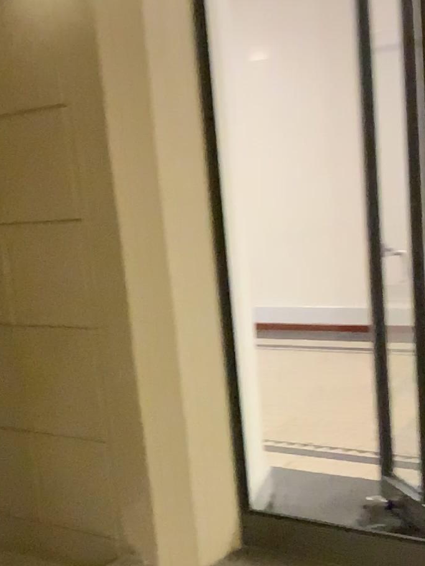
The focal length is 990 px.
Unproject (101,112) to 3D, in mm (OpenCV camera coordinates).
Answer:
(-368, -561, 3320)

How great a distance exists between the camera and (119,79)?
3.33 meters

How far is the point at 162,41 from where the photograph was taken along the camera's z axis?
342cm

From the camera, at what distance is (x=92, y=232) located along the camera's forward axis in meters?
3.42

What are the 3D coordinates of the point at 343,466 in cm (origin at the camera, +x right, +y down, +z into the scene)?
(62, 87, 469)

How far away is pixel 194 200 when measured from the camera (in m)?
3.56

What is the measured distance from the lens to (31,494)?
12.6 feet

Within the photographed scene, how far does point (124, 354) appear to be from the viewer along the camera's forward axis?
3.43 m

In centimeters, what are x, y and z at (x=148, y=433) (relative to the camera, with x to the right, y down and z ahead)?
(-23, 53, 345)

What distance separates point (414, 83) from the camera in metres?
3.15

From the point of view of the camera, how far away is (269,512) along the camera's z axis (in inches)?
147

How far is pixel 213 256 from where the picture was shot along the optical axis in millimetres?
3679
